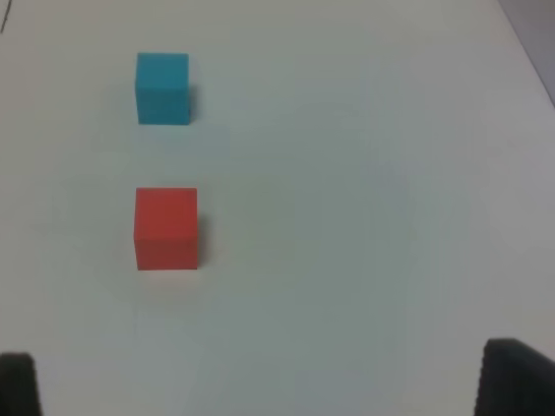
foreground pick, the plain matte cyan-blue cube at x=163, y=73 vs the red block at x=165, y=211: The red block
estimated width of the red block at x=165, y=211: 3.9 centimeters
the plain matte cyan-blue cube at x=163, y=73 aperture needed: 4.0 centimeters
